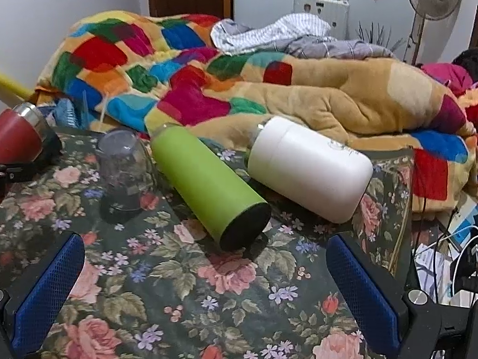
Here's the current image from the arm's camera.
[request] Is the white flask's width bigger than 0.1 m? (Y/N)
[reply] N
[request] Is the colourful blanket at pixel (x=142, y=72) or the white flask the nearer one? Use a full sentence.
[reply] In the depth comparison of the colourful blanket at pixel (x=142, y=72) and the white flask, the closer one is the white flask.
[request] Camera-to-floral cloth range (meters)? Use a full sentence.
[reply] The floral cloth lies at roughly 0.233 m from the camera.
